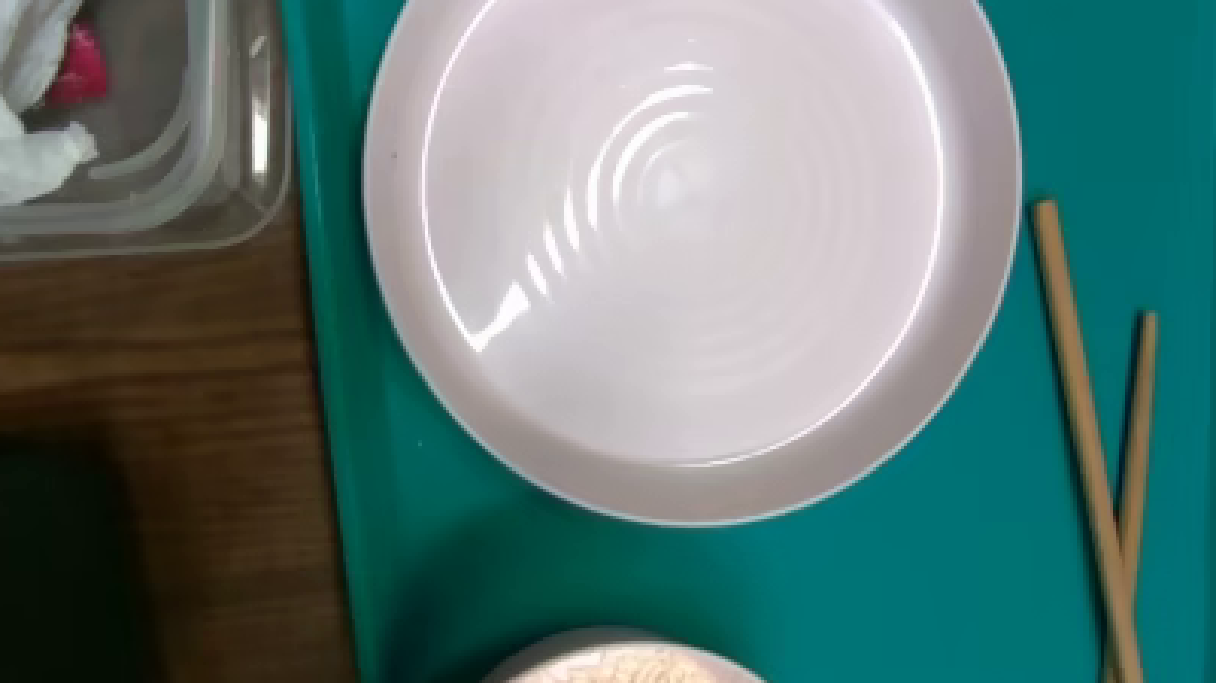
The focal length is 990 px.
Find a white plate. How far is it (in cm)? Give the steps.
Position in the image: (695, 159)
Edges: (365, 207), (1017, 207)
Span in the image = 1017 - 365 = 652 px
Real span: about 18.7 cm
Distance from the camera = focal length * real span / span in the image = 990 * 18.7 / 652 = 28.4 cm
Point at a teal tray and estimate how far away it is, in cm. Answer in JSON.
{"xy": [905, 599], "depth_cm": 32.3}
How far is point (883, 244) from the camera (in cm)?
29.7
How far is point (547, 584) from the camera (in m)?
0.298
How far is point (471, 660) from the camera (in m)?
0.297
